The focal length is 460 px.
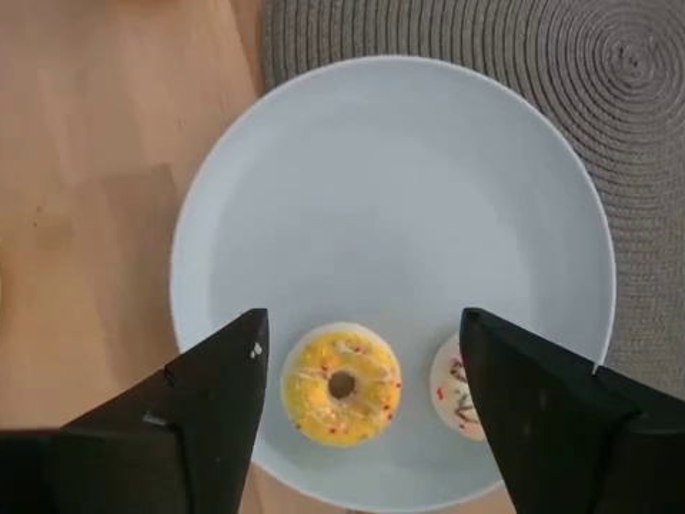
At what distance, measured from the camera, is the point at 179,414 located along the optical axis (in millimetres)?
60

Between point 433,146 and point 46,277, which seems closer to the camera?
point 46,277

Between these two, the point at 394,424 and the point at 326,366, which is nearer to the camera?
the point at 326,366

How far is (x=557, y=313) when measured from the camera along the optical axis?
0.22 metres

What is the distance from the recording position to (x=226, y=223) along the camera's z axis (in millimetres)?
199

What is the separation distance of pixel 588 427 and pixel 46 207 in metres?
0.21

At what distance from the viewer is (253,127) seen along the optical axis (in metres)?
0.19

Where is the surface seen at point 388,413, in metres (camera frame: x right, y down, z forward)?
(0.019, 0.065, 0.195)

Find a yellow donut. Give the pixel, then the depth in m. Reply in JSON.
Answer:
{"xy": [341, 386], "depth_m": 0.199}

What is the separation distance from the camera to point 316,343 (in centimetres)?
19.1

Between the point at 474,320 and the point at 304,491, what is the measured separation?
0.12m

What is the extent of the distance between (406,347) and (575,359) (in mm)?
137

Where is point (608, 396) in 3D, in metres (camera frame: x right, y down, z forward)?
(0.039, 0.020, 0.068)

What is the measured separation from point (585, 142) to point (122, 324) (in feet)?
0.79

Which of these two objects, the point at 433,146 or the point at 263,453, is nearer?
the point at 263,453

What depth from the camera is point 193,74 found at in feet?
0.68

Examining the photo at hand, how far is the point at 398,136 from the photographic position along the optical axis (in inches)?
8.57

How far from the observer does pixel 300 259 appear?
0.21m
